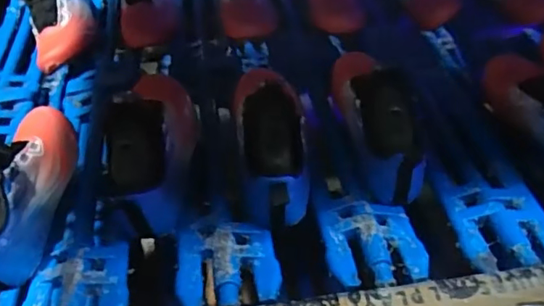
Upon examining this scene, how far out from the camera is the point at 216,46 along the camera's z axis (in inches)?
31.30

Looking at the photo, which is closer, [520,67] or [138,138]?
[138,138]

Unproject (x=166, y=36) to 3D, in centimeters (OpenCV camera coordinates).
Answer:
(-15.6, -17.3, 80.0)

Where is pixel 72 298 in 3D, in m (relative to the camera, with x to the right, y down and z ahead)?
(-0.178, 0.130, 0.484)

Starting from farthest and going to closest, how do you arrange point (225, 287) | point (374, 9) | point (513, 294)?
1. point (374, 9)
2. point (225, 287)
3. point (513, 294)

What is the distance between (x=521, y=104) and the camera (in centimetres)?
61.6

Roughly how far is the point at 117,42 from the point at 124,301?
45.5 cm

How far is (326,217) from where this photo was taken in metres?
0.55

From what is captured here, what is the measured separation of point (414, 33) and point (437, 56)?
86 mm

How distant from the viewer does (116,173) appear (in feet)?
1.63

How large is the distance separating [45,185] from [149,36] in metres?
0.31

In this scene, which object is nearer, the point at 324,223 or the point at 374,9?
the point at 324,223

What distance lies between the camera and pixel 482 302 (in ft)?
1.38

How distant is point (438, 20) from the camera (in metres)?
0.79

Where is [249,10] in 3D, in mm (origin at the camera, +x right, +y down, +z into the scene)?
(-33, -213, 808)

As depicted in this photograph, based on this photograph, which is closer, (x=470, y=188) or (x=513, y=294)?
(x=513, y=294)

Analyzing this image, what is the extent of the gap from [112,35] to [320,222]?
0.47 meters

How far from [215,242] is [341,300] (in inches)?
5.60

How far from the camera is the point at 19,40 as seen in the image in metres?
0.85

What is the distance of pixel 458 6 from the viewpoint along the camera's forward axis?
788 mm

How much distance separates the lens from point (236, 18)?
790mm

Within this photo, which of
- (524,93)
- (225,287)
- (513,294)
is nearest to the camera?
(513,294)

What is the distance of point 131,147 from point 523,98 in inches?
17.04
